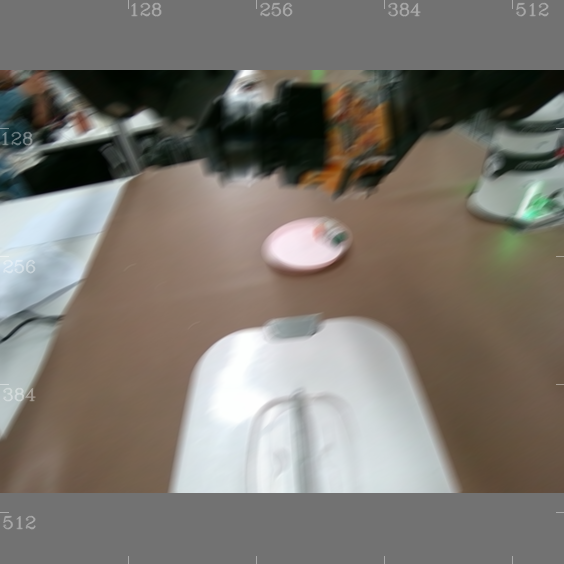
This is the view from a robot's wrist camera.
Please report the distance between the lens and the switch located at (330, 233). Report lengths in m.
0.771 meters
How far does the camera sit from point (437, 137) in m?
1.127 meters
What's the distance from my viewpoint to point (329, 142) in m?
0.127 meters
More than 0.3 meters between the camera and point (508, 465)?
yes
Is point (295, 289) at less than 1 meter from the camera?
yes
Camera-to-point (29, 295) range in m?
0.784 meters
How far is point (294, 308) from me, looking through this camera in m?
0.643 meters
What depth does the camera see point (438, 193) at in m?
0.871 meters
